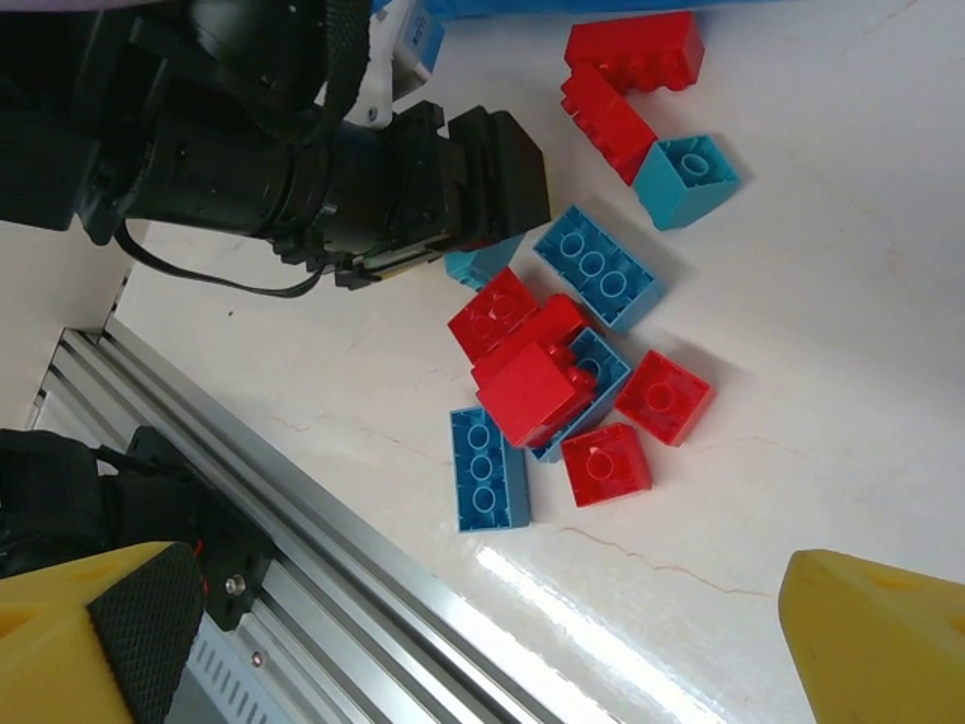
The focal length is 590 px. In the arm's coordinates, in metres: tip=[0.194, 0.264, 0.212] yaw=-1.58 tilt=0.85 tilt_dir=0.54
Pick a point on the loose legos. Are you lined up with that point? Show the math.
Loose legos: at (581, 377)
Going straight down, the gripper lands at: (718, 528)
Error right in the image ≈ -0.044 m
Error up in the image ≈ 0.064 m
Image right, in the arm's axes = (cos(yaw), sin(yaw)) = (cos(-1.58), sin(-1.58)) = (-0.009, -1.000)
Image up, in the arm's axes = (-sin(yaw), cos(yaw)) = (1.000, -0.009)
Move = error right × image right + error up × image up = -0.044 × (-0.009, -1.000) + 0.064 × (1.000, -0.009) = (0.064, 0.043) m
Goal = tip + move = (0.194, 0.264) + (0.064, 0.043) = (0.258, 0.307) m
Distance to move = √(0.064² + 0.043²) = 0.077 m
Lined up (within 0.02 m)? 0.077 ≥ 0.02, so no
